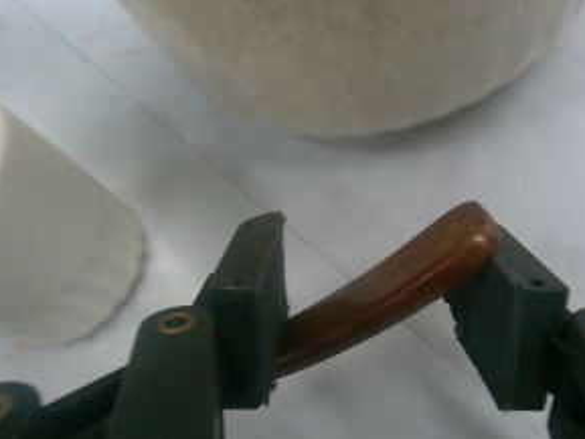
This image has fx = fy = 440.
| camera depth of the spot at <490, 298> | 3in. |
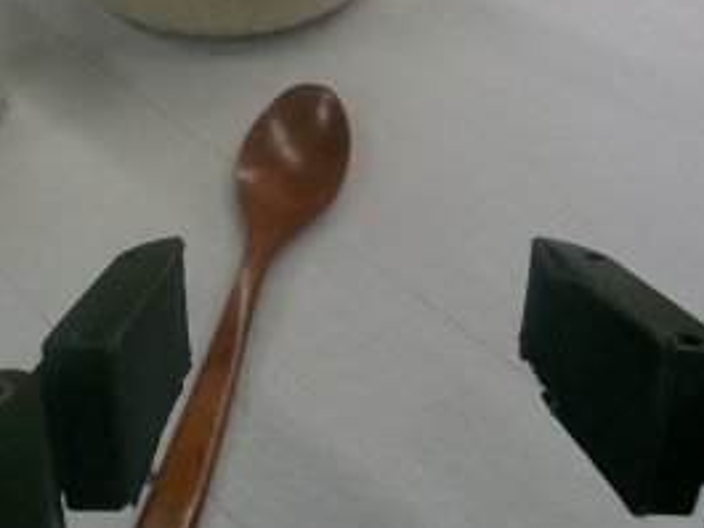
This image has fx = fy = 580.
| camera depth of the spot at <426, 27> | 11in. |
